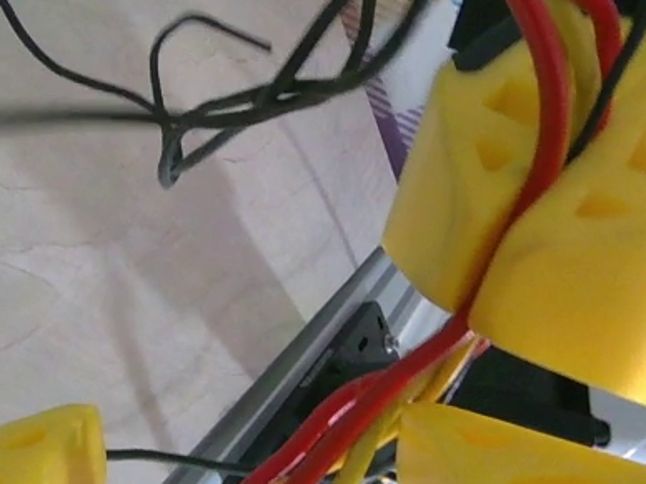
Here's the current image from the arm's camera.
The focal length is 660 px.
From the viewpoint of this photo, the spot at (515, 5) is 7.7 centimeters away.
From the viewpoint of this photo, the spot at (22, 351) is 24.3 centimeters away.
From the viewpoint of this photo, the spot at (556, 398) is 33.9 centimeters away.
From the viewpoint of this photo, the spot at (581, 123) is 8.9 centimeters away.
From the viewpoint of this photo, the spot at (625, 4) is 13.3 centimeters away.
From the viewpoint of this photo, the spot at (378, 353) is 48.8 centimeters away.
